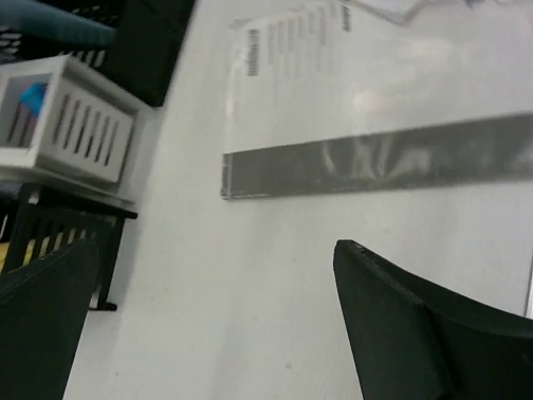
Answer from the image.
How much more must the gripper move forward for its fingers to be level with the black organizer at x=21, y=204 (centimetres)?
Around 13.4 cm to go.
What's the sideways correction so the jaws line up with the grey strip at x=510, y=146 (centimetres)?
20.0 cm to the right, roughly.
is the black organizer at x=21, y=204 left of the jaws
yes
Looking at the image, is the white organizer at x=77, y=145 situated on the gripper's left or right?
Left for the white organizer at x=77, y=145.
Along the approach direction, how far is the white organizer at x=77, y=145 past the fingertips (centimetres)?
About 20.9 cm along the axis.
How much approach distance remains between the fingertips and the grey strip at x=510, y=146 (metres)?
Close to 0.128 m.
